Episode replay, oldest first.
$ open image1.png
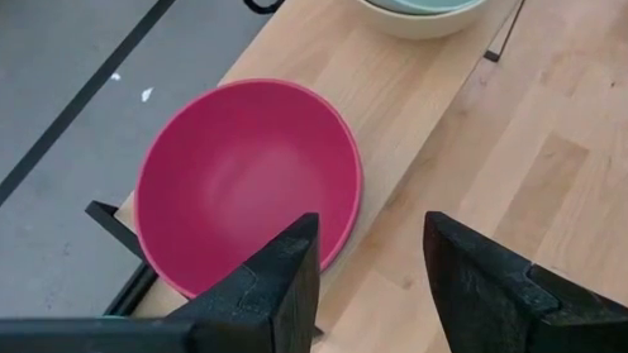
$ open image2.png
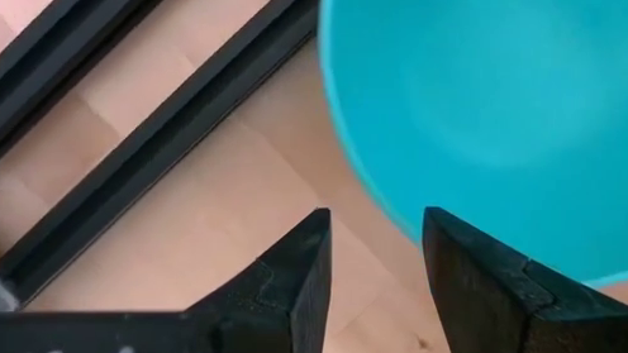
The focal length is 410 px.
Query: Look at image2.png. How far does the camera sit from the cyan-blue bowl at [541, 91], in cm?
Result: Roughly 18.0 cm
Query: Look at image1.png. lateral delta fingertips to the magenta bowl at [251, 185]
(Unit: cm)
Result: Left 7.8 cm
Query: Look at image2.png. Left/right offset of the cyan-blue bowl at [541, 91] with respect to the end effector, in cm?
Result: Right 7.7 cm
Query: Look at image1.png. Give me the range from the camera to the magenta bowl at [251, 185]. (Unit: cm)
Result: Roughly 30.7 cm
